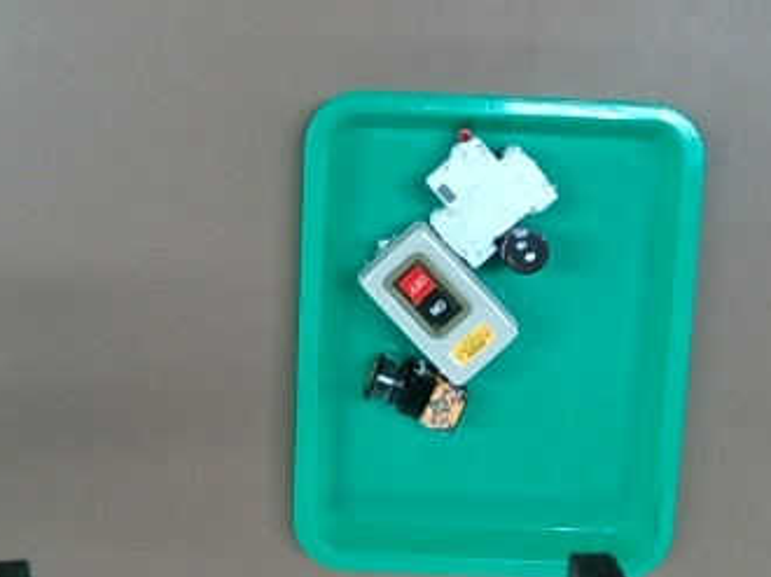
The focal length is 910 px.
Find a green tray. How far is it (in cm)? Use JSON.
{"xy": [559, 461], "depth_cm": 64.3}
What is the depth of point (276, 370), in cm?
64.1
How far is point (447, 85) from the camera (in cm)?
61.5
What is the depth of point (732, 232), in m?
0.626
